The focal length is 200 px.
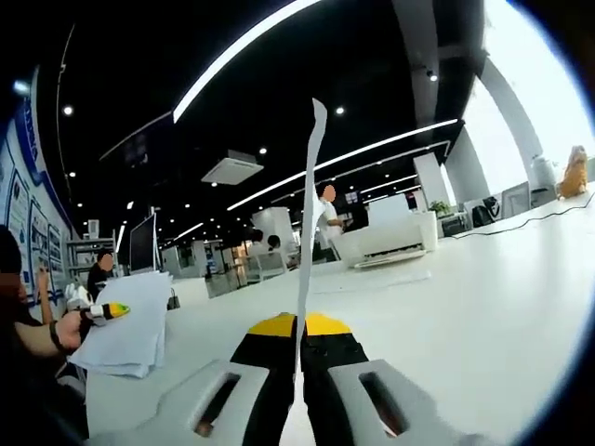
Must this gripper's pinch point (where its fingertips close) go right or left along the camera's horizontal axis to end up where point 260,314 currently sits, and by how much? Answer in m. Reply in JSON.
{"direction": "left", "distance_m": 0.098}

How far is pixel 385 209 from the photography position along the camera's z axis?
949mm

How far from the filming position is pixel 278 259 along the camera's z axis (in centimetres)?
294.2

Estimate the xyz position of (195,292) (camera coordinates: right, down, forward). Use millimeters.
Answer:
(-1115, 723, 1842)

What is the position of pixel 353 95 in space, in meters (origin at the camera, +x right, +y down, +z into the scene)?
(0.861, -2.024, 2.452)

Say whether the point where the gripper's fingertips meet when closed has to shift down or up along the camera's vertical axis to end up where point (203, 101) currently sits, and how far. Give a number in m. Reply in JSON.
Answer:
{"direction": "up", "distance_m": 1.697}

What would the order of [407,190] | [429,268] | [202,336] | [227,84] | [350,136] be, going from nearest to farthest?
[202,336] → [429,268] → [227,84] → [350,136] → [407,190]

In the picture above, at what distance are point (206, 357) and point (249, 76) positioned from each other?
8.598ft

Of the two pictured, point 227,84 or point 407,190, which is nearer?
point 227,84

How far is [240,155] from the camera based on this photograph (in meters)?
3.181

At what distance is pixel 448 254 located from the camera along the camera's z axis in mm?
477

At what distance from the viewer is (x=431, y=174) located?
4469 mm

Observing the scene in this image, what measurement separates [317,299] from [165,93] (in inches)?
105.32

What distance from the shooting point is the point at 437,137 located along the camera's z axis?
3870 millimetres

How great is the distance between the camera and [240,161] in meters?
3.129

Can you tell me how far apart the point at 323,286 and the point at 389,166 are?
5714mm

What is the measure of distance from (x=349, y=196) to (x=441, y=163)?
4429 mm

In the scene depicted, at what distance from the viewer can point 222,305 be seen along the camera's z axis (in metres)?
0.564

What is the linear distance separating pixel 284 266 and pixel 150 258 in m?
2.350

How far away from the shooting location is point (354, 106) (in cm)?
272.2

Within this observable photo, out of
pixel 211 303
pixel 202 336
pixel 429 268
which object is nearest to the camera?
pixel 202 336

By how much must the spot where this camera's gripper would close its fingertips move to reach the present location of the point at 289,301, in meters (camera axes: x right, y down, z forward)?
(-0.034, 0.144, 0.363)

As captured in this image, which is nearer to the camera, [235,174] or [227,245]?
[235,174]

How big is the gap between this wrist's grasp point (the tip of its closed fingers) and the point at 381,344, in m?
0.135

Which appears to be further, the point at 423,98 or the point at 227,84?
the point at 423,98

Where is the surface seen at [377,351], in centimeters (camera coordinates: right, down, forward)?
(8.9, 14.1, 17.3)

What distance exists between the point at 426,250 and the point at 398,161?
544.3 cm
